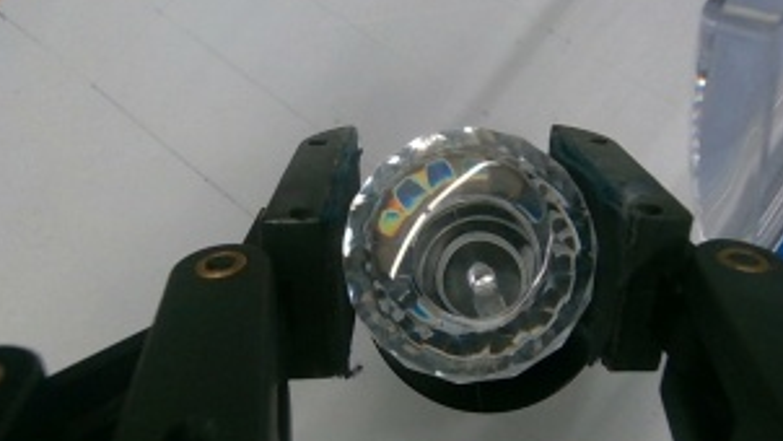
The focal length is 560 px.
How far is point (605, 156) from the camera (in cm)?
9.8
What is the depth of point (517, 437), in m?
0.133
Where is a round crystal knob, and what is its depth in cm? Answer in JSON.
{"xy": [467, 232], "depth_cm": 9.0}
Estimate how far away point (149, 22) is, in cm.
17.3
